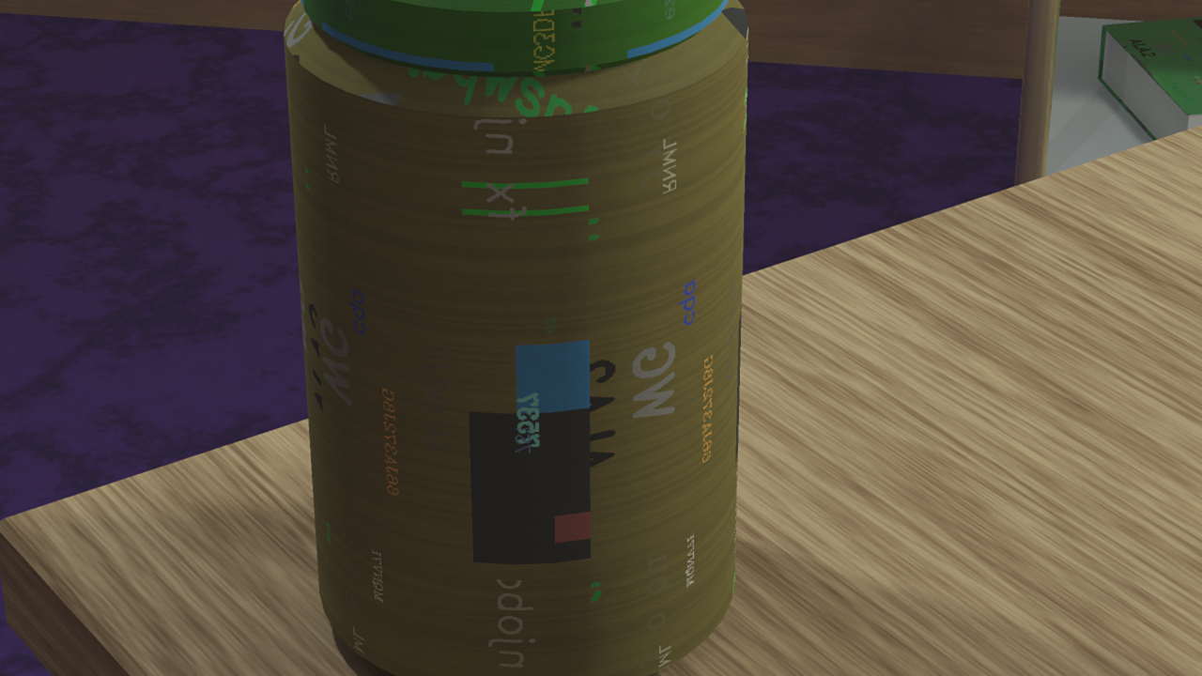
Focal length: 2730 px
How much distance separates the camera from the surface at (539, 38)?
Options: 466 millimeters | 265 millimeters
466 millimeters
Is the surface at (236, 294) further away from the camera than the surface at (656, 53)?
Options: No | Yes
Yes
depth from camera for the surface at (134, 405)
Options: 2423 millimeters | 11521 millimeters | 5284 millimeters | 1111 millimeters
2423 millimeters
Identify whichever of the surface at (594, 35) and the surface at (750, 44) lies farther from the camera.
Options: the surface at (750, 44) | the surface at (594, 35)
the surface at (750, 44)
